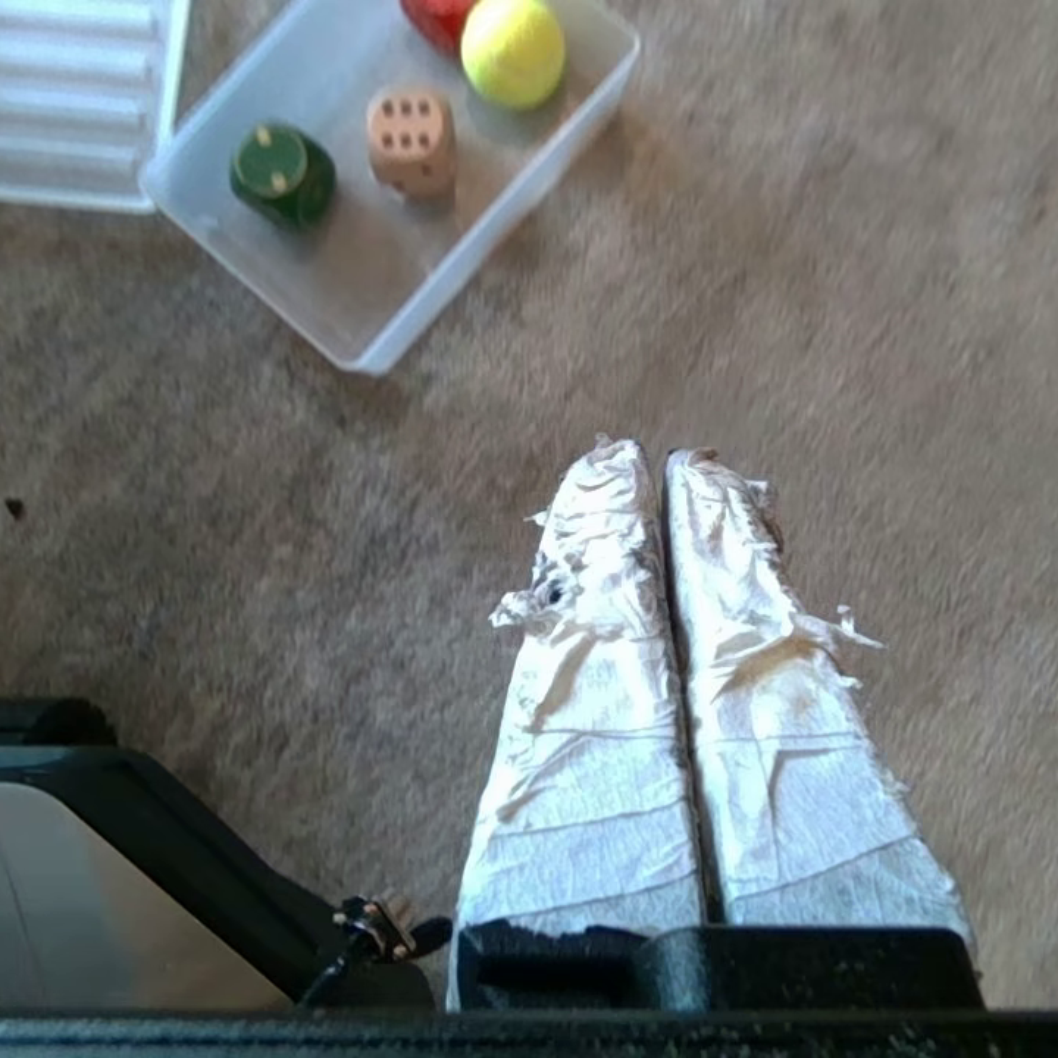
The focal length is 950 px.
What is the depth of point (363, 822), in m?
0.628
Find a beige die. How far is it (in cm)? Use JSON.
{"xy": [410, 140], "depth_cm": 59.5}
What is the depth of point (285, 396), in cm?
64.0
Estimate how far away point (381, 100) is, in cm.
59.7
